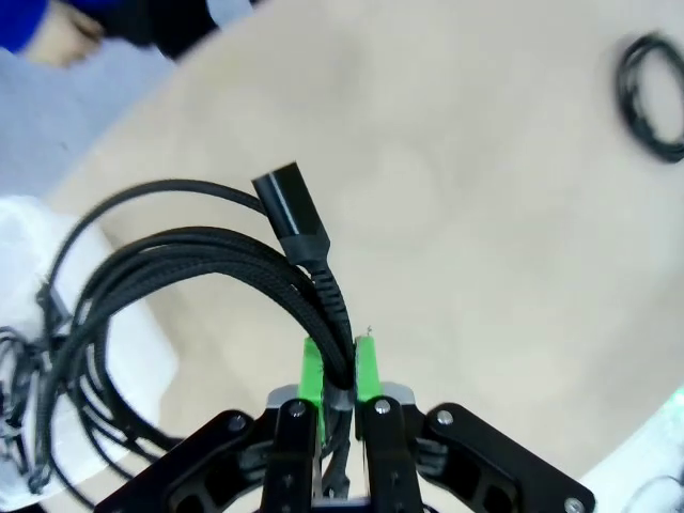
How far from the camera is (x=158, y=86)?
0.962ft

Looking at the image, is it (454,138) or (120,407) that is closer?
(120,407)

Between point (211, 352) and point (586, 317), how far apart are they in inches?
13.84

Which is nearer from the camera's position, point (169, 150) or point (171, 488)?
point (171, 488)

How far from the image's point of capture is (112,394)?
144mm

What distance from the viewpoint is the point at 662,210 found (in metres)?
0.302

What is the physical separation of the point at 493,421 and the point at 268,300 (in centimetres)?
24.0

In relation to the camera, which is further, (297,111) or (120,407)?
(297,111)

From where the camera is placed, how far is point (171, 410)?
33.6 centimetres

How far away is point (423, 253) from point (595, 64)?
0.260m

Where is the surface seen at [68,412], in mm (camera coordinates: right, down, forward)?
(-304, 165, 334)

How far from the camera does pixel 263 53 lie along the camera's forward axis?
0.289 metres

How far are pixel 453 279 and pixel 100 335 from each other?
0.863 ft

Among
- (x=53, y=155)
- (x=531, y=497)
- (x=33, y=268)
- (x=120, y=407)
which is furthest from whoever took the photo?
(x=53, y=155)

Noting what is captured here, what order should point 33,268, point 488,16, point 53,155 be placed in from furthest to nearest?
point 53,155, point 33,268, point 488,16

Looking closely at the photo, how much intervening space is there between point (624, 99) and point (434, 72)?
199 mm

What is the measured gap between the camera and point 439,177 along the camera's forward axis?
0.993ft

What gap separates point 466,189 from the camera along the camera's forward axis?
0.996 feet

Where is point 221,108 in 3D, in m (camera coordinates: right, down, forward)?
(-0.100, -0.130, 0.296)

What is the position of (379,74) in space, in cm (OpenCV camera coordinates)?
(3.2, -15.5, 29.1)

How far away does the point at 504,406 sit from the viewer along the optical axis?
13.00 inches

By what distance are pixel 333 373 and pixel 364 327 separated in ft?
0.599

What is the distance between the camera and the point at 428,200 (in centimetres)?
30.6
